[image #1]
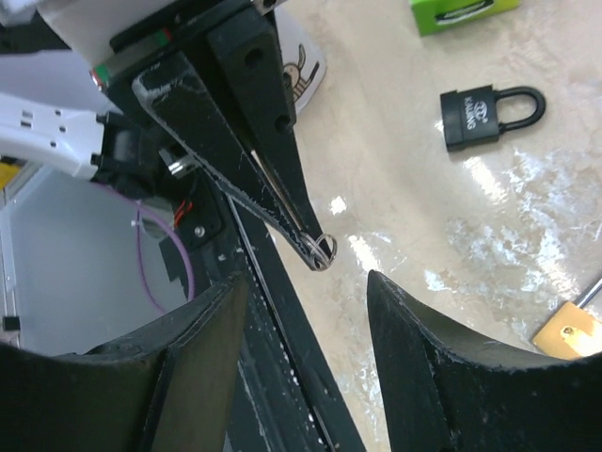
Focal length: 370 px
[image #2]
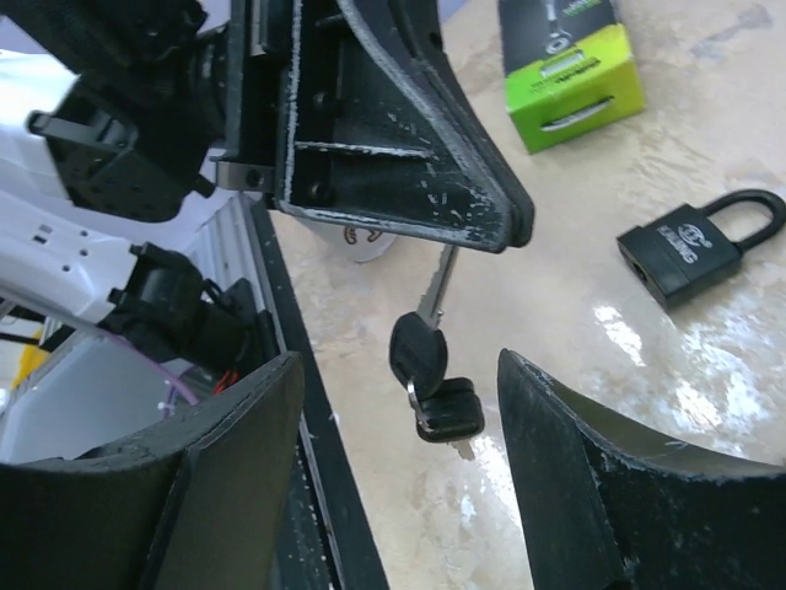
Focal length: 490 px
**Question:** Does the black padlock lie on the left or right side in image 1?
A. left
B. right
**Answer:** B

